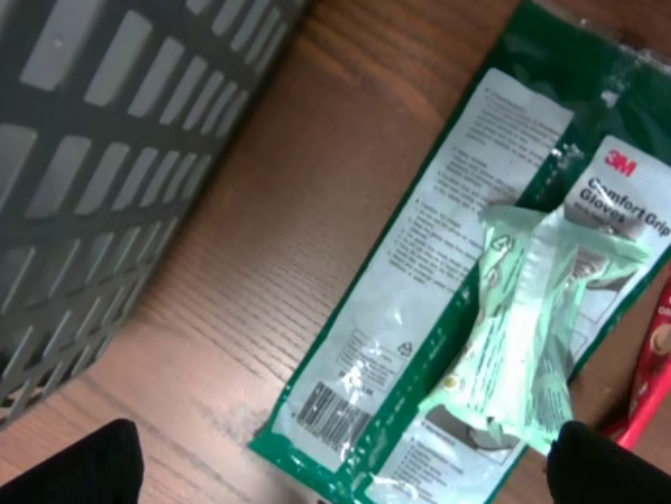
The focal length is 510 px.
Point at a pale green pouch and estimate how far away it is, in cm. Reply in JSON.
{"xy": [501, 389], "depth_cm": 24.4}
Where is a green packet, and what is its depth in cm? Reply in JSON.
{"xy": [592, 130], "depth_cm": 26.0}
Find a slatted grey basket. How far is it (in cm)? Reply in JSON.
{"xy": [41, 103], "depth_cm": 11.4}
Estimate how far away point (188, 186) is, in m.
0.25
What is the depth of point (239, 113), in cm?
25.8
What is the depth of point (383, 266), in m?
0.28
